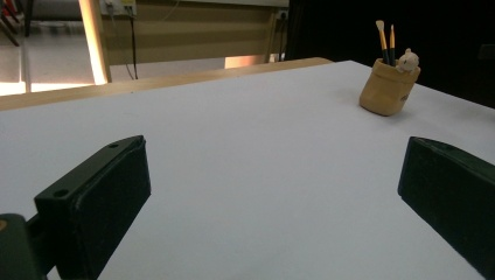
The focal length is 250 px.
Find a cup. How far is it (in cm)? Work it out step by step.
Pixel: (389, 84)
Edges: (377, 114), (396, 69)
Apparent span = sqrt((396 - 377)^2 + (114 - 69)^2) = 49 px
True span: about 7.4 cm
Distance = focal length * true span / apparent span = 250 * 7.4 / 49 = 37.8 cm
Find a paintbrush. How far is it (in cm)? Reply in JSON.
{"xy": [381, 25], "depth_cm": 43.3}
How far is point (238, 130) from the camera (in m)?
0.321
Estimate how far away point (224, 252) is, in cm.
17.7
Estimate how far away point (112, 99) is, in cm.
34.6
